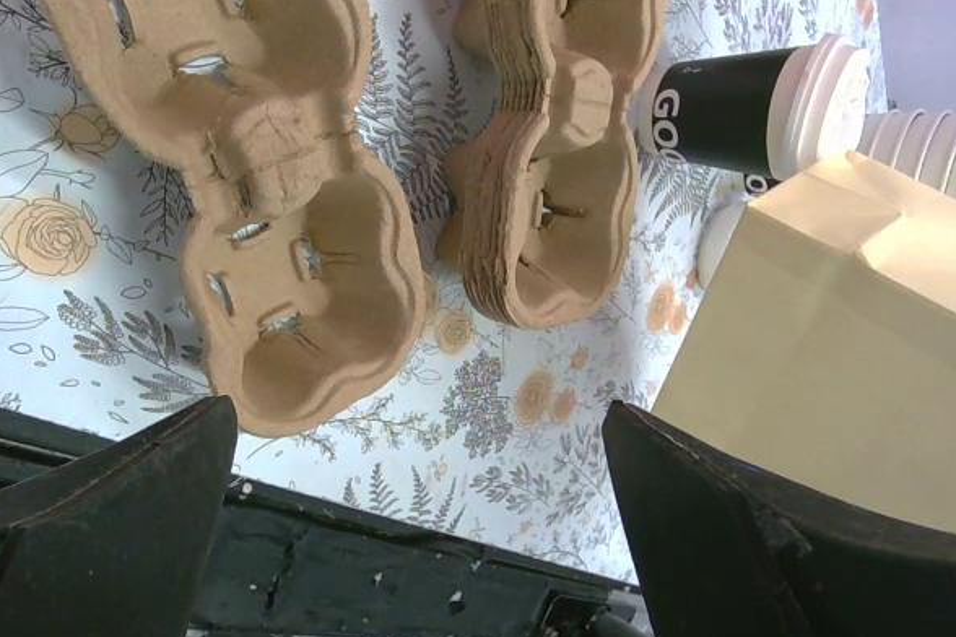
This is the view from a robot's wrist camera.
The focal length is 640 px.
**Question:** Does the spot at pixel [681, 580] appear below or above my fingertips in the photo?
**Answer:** Below.

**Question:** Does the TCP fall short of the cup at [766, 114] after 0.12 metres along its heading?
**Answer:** Yes.

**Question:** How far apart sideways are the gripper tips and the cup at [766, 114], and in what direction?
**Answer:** Right by 0.198 metres.

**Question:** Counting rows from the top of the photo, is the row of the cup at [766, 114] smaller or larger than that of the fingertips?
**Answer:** Smaller.

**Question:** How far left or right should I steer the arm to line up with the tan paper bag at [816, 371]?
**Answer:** Right by 0.193 metres.

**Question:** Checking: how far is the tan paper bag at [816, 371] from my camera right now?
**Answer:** 0.311 metres.

